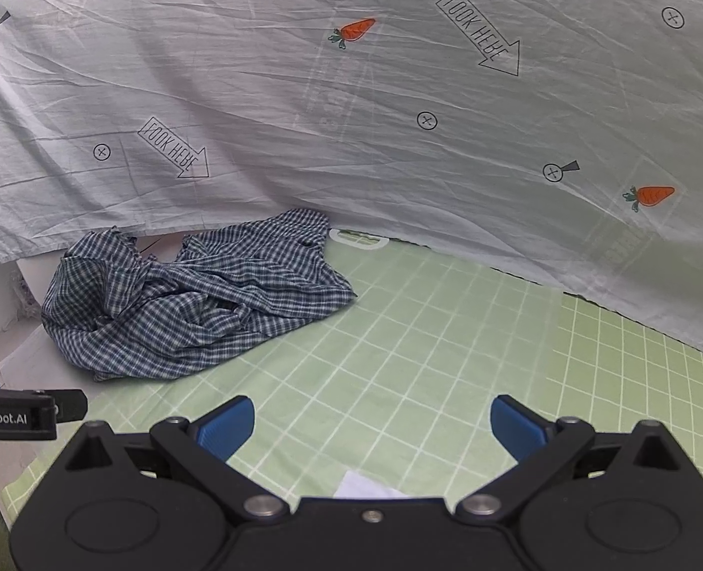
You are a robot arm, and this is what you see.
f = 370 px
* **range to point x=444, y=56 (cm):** 42.5
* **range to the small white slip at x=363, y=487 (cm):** 28.0
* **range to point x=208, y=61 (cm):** 47.9
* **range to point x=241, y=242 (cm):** 55.8
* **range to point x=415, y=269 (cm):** 52.2
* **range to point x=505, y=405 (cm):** 11.0
